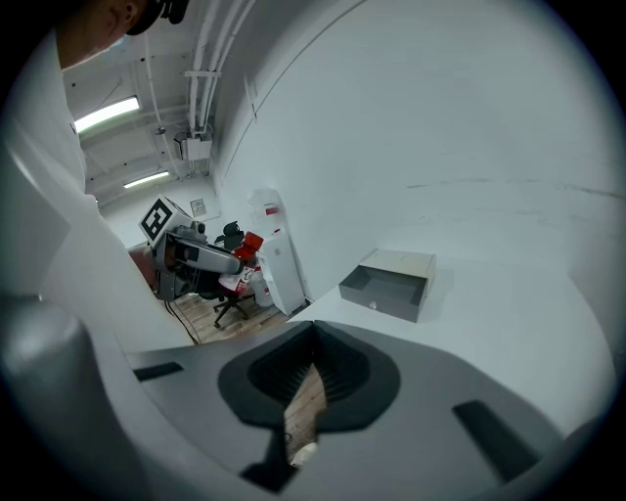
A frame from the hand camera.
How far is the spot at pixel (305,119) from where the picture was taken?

72.8 cm

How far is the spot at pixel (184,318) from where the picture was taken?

151.0 cm

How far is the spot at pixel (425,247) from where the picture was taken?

53.3 cm

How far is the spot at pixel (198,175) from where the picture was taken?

331.9 cm

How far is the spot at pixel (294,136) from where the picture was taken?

84.0 cm

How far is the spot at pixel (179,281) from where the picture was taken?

17.5 cm

